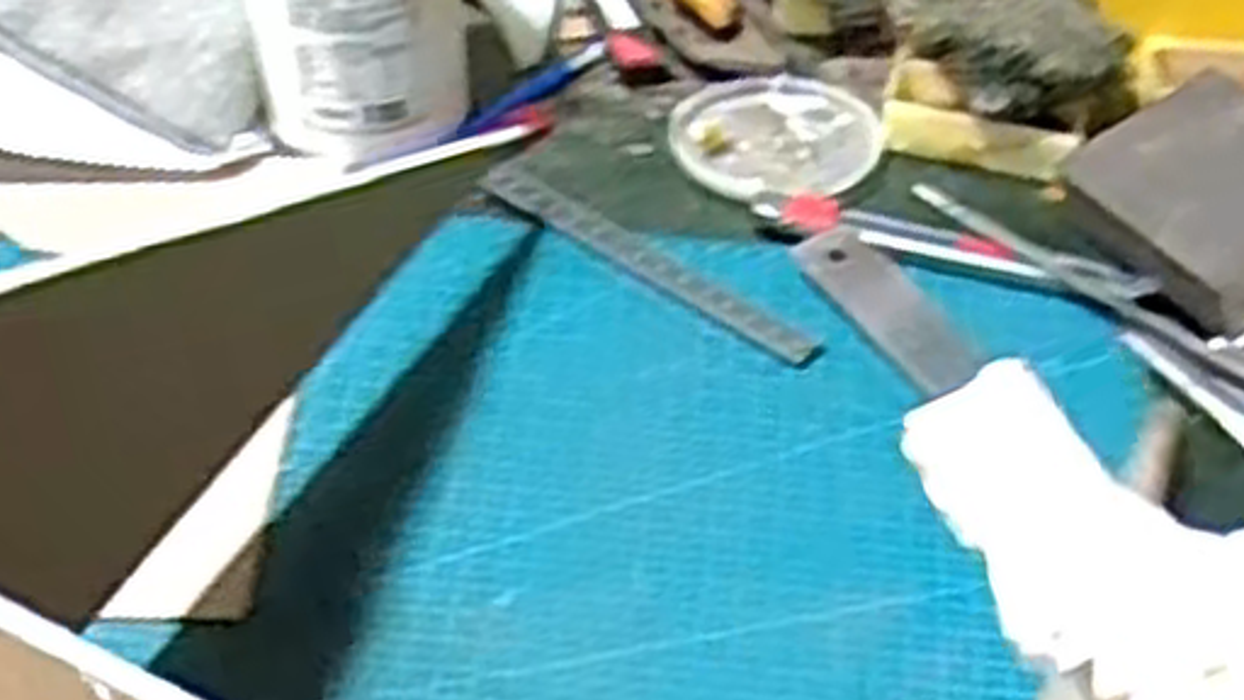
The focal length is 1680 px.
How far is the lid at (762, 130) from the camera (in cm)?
63.9
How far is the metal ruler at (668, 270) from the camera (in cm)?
58.3
